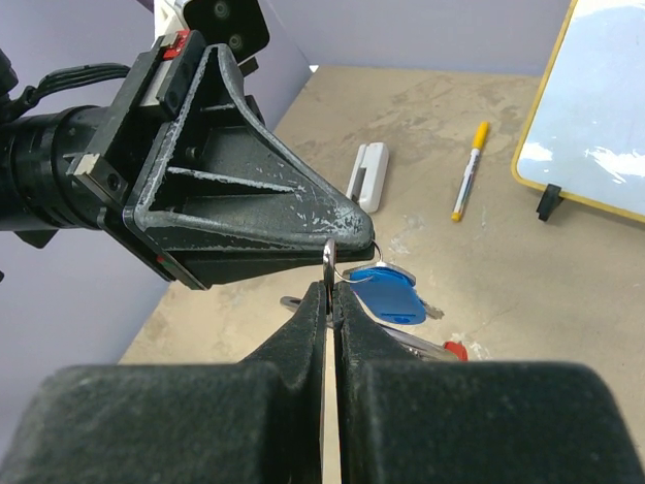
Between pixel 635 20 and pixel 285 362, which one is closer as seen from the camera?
pixel 285 362

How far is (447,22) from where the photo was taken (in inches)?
21.15

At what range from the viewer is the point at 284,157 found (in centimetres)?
16.0

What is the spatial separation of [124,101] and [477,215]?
40.3cm

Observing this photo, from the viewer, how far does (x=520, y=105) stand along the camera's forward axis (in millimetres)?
508

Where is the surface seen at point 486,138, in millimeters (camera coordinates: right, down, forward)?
(209, -131, 510)

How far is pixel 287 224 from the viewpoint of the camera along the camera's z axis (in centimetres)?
14.7

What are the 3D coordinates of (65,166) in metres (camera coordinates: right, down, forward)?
(-0.110, -0.032, 0.174)

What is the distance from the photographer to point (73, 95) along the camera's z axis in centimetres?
53.5

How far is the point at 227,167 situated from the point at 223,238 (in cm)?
3.6

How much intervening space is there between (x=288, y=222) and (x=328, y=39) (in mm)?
654

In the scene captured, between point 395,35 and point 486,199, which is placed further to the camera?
point 395,35

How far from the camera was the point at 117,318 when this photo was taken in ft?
2.167

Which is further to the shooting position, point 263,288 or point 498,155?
point 263,288

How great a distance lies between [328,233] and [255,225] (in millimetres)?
28

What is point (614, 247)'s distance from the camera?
38.0cm

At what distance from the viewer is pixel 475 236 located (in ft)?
1.499
